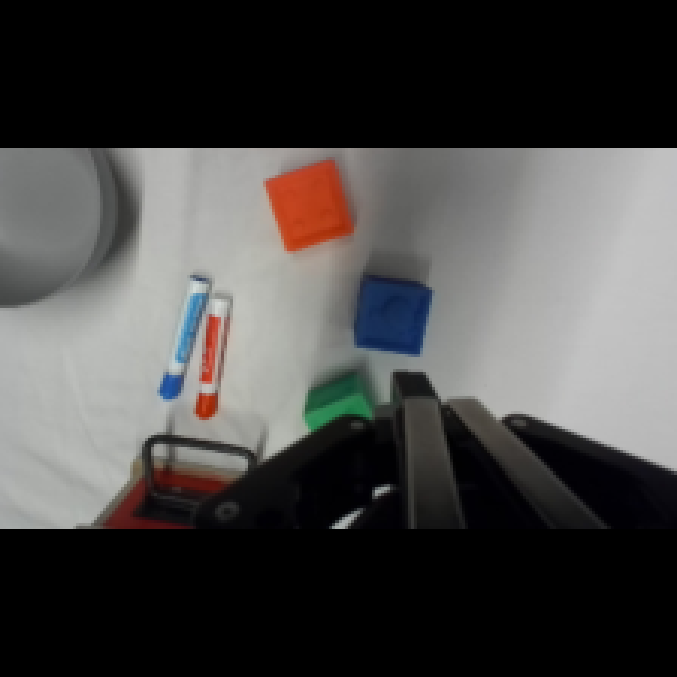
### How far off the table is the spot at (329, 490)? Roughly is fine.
25 cm

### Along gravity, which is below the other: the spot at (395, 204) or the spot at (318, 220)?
the spot at (395, 204)

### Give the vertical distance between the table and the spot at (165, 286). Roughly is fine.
0 cm

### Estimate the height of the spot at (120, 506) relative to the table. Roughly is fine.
5 cm

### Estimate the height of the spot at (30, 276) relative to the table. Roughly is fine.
2 cm

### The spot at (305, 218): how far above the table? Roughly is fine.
5 cm

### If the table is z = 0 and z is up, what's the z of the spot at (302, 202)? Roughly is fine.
5 cm

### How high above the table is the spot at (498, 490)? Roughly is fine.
26 cm

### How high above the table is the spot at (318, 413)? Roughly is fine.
5 cm

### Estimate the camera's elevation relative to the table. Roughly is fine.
33 cm

